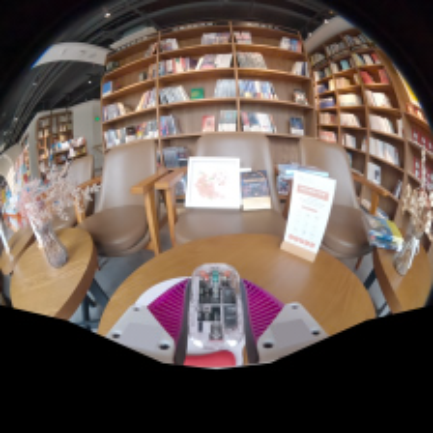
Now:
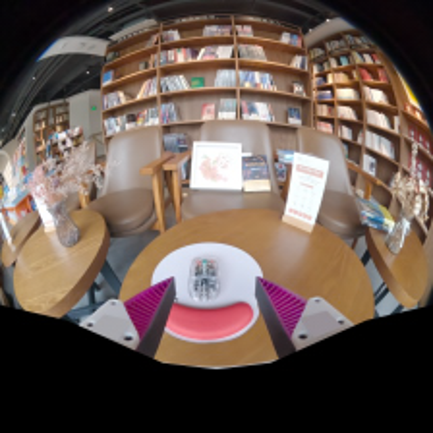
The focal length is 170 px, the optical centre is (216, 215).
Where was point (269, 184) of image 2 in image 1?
[270, 201]
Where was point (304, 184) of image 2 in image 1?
[306, 207]
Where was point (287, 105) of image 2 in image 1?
[289, 115]
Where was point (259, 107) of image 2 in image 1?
[261, 118]
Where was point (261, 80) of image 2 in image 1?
[262, 89]
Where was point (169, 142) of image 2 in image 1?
[169, 155]
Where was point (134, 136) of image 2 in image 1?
[129, 151]
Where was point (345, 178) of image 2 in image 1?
[350, 191]
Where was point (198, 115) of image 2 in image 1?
[198, 127]
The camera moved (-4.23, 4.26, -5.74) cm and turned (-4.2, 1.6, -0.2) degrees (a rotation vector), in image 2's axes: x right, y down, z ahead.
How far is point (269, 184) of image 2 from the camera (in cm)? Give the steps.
Match in image 1: (270, 201)
Lens distortion: small
With the camera's turn undone = (270, 201) rotated by (4.2, -1.6, 0.2) degrees = (265, 189)
Parallax in y = 189 − 184 = 5 px, too small to triangulate
Estimated depth ≈ 94.1 cm
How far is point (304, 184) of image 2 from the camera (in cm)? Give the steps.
Match in image 1: (306, 207)
Lens distortion: too large to triangulate
Estimated depth ≈ 43.5 cm
